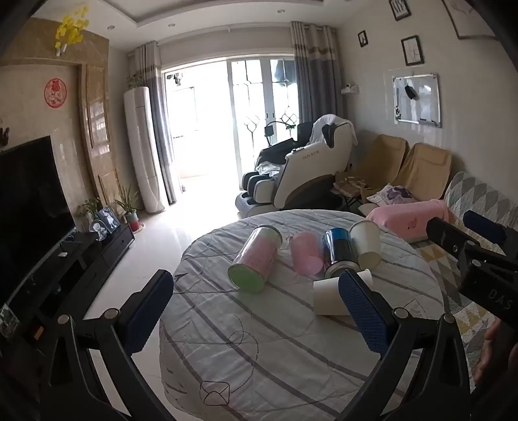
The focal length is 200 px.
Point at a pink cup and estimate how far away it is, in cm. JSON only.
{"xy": [304, 244], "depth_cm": 35.9}
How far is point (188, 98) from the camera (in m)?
2.65
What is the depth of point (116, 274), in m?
1.37
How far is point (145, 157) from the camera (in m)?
2.24
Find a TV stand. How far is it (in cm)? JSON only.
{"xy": [94, 260], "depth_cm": 117.6}
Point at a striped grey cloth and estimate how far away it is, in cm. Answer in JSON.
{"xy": [240, 356], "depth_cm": 21.9}
